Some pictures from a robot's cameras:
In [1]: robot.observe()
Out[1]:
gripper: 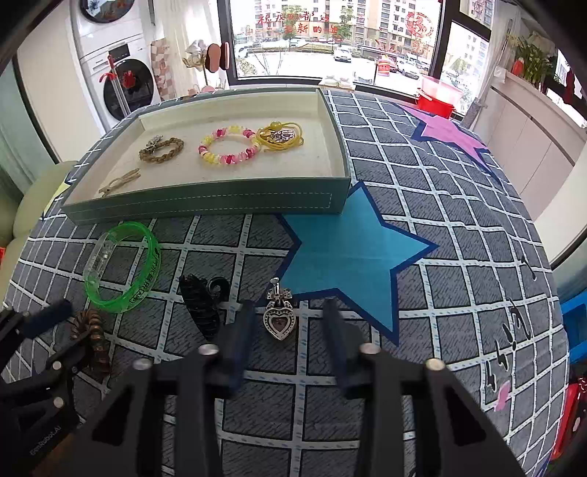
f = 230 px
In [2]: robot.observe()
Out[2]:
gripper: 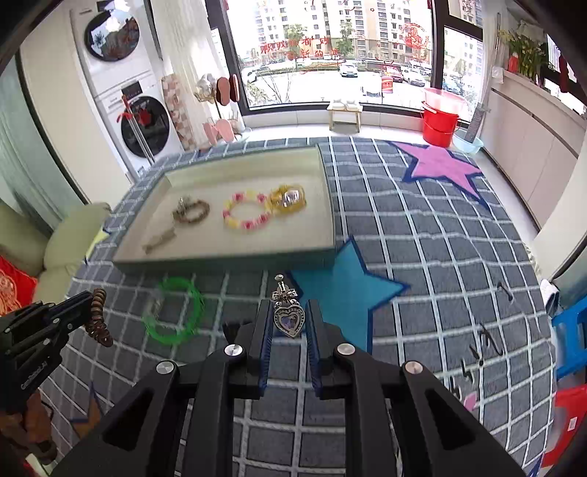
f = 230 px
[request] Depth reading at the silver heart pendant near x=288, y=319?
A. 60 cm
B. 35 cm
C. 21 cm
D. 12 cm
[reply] D.
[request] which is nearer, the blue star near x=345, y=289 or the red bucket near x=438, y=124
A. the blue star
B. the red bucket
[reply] A.
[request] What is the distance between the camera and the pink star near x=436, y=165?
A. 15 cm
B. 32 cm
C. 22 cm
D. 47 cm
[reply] B.
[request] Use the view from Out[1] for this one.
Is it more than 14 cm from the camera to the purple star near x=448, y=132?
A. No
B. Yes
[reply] B.
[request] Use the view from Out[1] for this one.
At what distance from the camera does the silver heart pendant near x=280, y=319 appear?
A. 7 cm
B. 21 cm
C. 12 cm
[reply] C.
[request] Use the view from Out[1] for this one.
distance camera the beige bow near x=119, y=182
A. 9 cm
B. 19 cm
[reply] B.
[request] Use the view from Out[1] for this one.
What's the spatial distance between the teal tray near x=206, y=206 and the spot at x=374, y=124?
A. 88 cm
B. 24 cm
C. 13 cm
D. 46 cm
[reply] B.
